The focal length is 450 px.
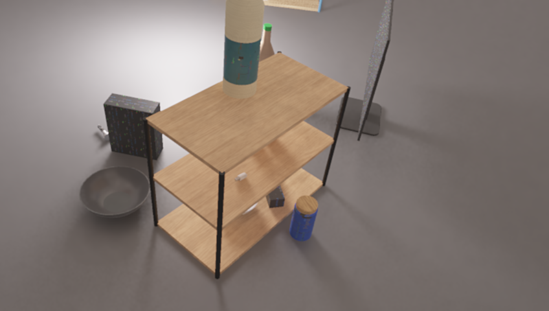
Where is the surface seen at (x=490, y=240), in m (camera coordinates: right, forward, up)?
(0.666, 1.383, -0.261)

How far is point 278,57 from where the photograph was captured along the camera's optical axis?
131.3 centimetres

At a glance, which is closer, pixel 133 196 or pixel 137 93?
pixel 133 196

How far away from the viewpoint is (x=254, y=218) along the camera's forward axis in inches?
52.33

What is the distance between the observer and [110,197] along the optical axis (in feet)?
4.392

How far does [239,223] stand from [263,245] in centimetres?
9.6

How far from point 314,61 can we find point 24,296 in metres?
1.503

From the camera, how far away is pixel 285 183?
1453mm

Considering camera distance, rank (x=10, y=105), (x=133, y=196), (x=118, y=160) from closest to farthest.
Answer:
(x=133, y=196) → (x=118, y=160) → (x=10, y=105)

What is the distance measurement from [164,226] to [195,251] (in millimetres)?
126

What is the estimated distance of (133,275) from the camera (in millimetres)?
1158

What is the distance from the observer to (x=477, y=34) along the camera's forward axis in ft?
8.298

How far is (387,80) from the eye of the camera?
2039 mm

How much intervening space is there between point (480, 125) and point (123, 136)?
139.6 centimetres

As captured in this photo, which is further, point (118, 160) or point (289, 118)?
point (118, 160)

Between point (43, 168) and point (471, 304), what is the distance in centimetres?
131.9

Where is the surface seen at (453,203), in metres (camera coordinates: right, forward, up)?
(0.594, 1.487, -0.158)

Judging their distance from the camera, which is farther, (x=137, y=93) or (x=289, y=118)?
(x=137, y=93)

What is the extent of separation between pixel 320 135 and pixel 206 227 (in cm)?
43.3

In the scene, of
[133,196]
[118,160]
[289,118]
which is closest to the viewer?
[289,118]

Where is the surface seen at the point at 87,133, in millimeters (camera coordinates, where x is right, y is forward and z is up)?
(-647, 1546, 77)

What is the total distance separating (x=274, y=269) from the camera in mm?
1219

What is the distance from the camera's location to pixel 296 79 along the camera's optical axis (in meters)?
1.233
